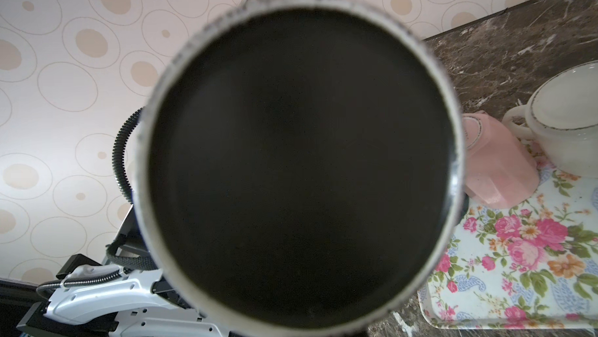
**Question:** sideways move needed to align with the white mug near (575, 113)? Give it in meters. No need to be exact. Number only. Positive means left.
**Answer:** -0.24

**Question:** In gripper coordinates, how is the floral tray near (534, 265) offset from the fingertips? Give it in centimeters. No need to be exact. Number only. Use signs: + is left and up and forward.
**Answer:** [-24, -11, 10]

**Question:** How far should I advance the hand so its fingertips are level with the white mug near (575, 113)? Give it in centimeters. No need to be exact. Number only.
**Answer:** 14

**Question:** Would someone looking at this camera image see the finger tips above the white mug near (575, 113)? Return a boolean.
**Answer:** false

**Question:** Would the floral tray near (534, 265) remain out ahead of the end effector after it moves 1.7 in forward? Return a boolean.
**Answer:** true

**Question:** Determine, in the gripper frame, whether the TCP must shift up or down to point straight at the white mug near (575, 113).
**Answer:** up

